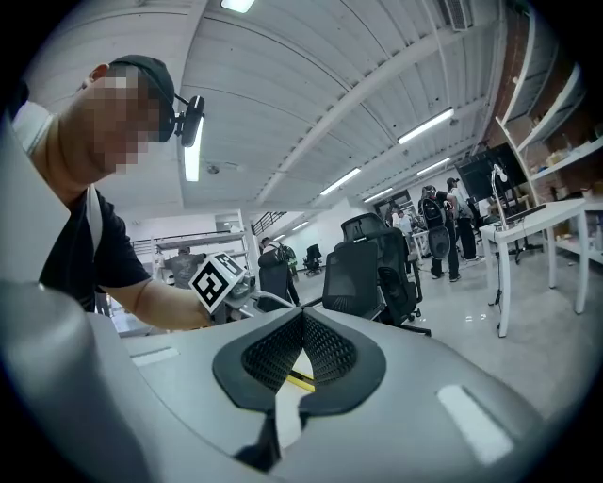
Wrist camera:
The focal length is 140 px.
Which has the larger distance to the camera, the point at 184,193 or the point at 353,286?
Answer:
The point at 184,193 is deeper.
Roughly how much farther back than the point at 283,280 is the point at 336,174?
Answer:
2.31 metres.
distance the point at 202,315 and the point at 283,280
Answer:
Close to 1.09 metres.
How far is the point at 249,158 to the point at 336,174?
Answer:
Approximately 2.31 metres.
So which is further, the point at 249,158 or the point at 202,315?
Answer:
The point at 249,158 is the farther one.
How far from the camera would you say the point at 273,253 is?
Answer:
1.36 metres.
